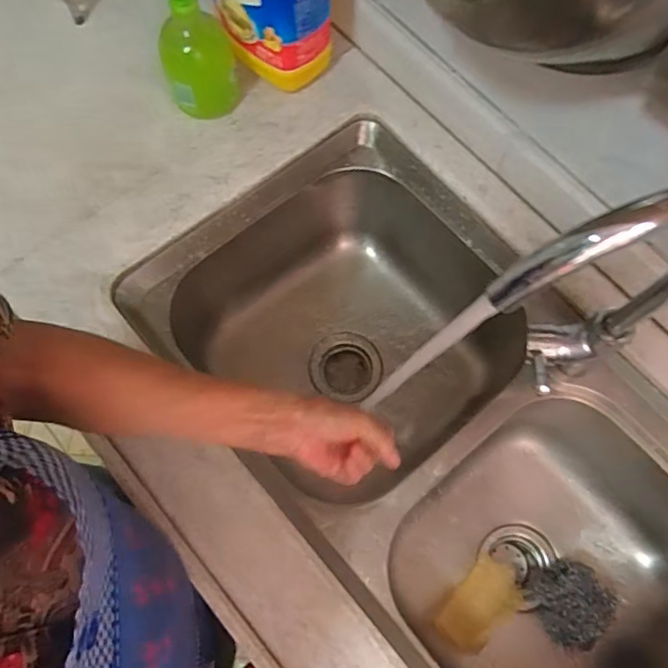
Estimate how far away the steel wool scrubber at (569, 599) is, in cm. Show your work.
Edge pixels: (532, 569), (594, 647)
Physical size ≈ 12.8 cm
Apparent size = √((594 − 532)² + (647 − 569)²) = 100 px
Focal length ≈ 540 px
Depth = focal length × physical size / apparent size = 540 × 12.8 / 100 = 69.1 cm
